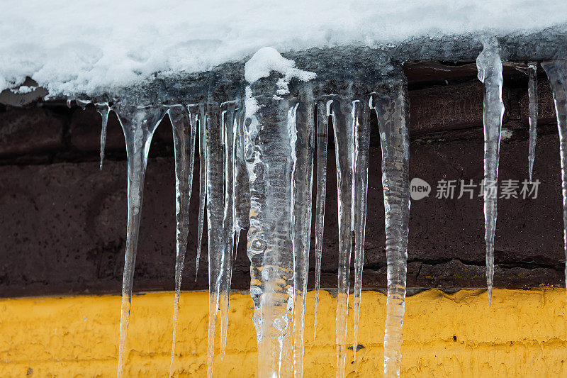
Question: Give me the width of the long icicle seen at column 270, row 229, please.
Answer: about 0.07m

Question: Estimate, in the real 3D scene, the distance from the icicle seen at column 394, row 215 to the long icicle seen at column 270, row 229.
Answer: about 0.22m

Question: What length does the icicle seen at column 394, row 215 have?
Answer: about 0.50m

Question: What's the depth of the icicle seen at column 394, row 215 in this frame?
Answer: about 1.32m

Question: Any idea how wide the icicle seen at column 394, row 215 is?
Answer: about 0.04m

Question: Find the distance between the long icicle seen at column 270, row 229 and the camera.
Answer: about 1.31m

